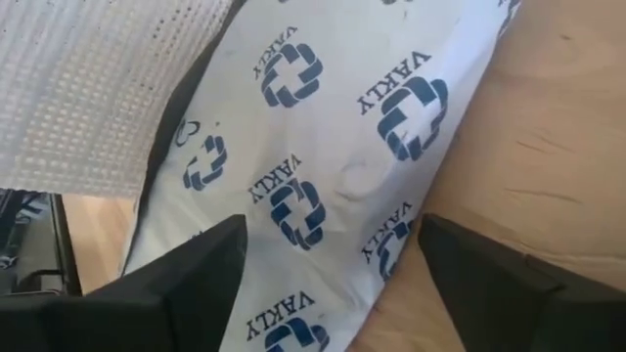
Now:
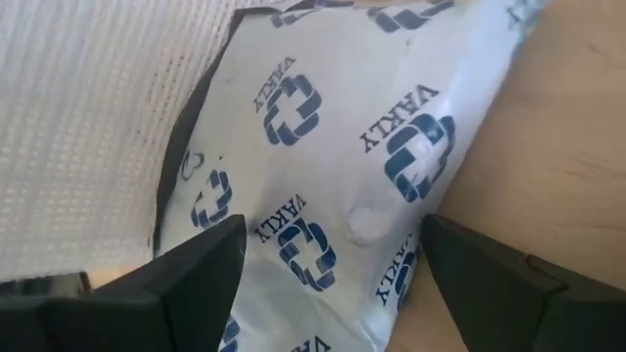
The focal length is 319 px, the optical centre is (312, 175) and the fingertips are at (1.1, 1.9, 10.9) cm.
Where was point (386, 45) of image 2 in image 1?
[384, 15]
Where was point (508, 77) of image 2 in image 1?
[495, 52]
